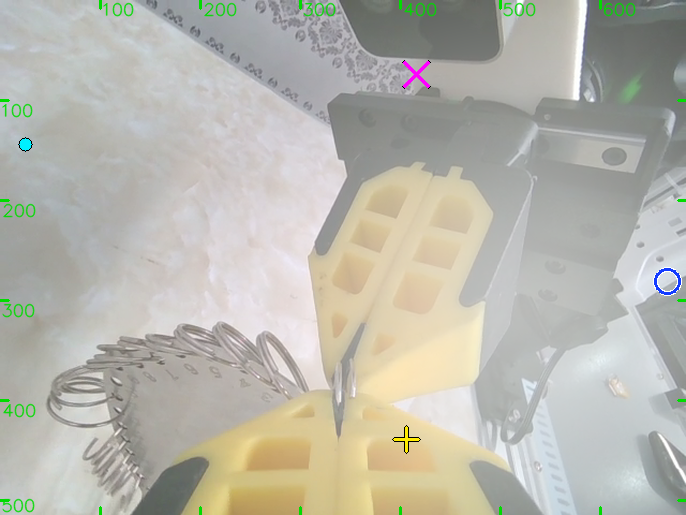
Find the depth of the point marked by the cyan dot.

I'd say 28.9 cm.

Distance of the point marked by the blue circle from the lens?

Roughly 35.1 cm from the viewpoint.

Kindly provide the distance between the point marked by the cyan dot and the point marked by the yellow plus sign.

approx 33.4 cm

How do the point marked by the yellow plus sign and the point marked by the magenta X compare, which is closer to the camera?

That's the point marked by the yellow plus sign.

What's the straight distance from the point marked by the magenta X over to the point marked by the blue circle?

About 33.9 cm.

